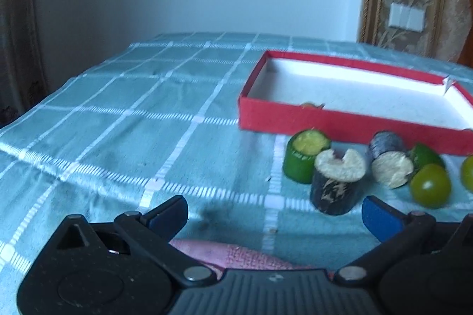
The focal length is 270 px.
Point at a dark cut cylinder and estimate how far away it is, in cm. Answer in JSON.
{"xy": [337, 176], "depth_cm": 15.5}
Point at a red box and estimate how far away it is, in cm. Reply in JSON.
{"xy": [429, 109], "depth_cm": 32.9}
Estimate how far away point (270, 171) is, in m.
0.205
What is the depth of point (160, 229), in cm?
9.9
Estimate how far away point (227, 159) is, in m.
0.213
